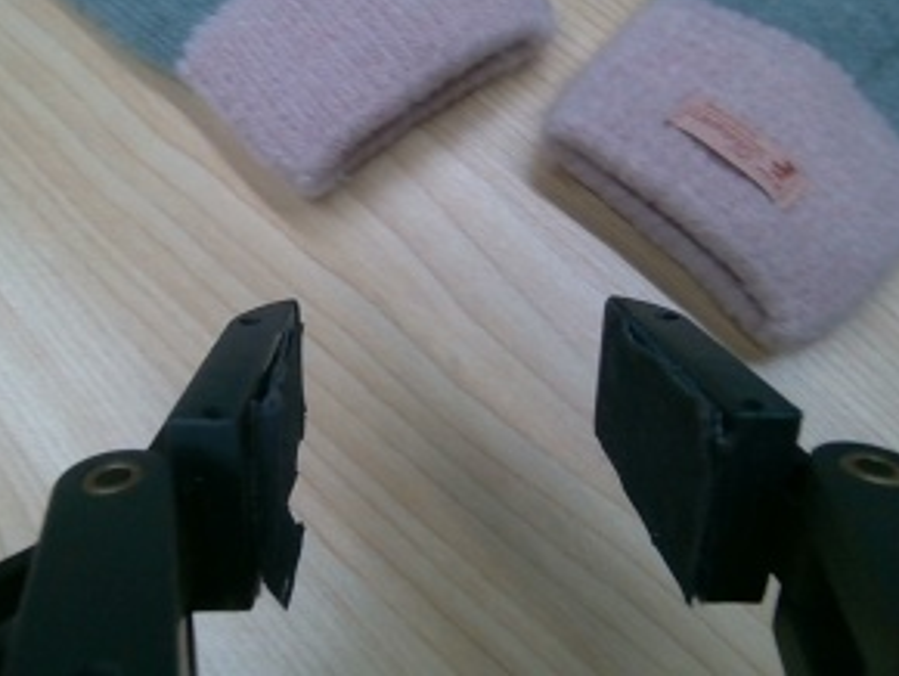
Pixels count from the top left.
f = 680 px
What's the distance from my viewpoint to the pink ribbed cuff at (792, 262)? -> 14.5 centimetres.
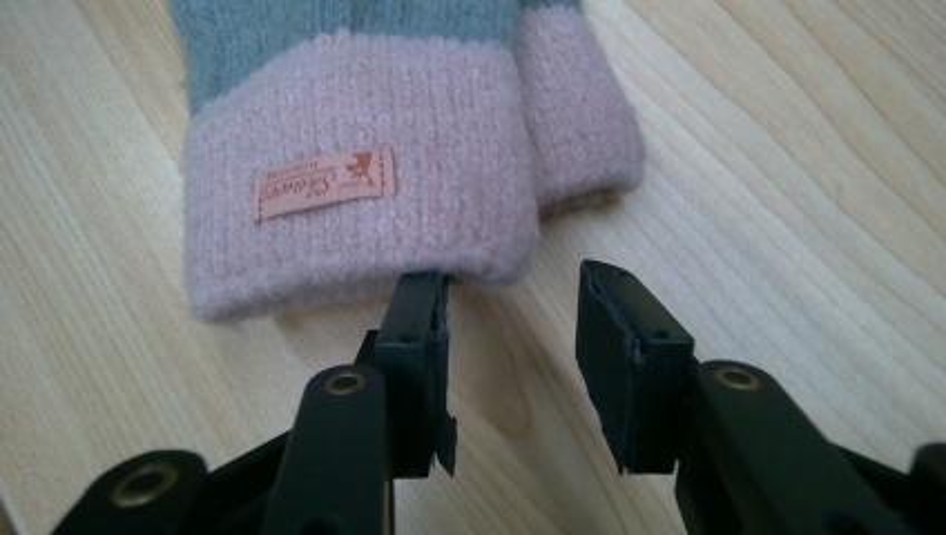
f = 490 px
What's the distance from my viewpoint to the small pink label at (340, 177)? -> 10.5 centimetres.
